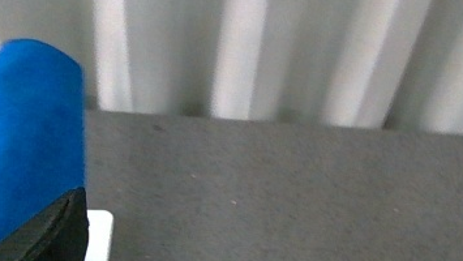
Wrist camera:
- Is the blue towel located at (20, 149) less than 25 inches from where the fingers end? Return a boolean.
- True
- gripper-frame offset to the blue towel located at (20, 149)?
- 6.2 inches to the left, 5.1 inches down and 8.0 inches forward
